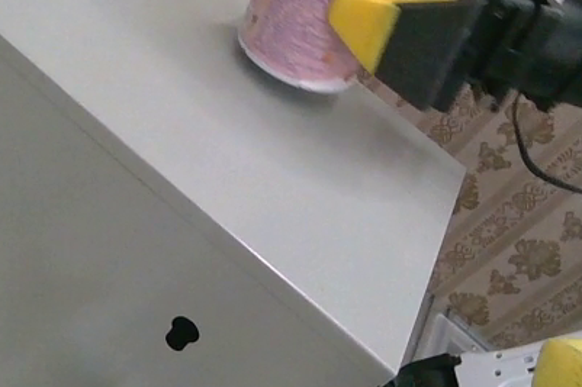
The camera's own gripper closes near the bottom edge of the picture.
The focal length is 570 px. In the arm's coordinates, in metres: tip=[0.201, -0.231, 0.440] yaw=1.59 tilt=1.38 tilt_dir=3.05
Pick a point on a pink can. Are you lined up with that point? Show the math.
Pink can: pixel (295, 19)
Where the gripper would land if lowered straight down: below the image
Error right in the image: about 0.041 m
Error up in the image: about 0.222 m
Image right, in the arm's axes = (cos(yaw), sin(yaw)) = (cos(1.59), sin(1.59)) = (-0.019, 1.000)
Image up, in the arm's axes = (-sin(yaw), cos(yaw)) = (-1.000, -0.019)
Move = error right * image right + error up * image up = 0.041 * (-0.019, 1.000) + 0.222 * (-1.000, -0.019) = (-0.223, 0.037) m
Target = tip + move = (0.201, -0.231) + (-0.223, 0.037) = (-0.022, -0.194) m
Distance to move = sqrt((-0.223)^2 + 0.037^2) = 0.226 m
Lined up (within 0.02 m)? 0.226 >= 0.02, so no
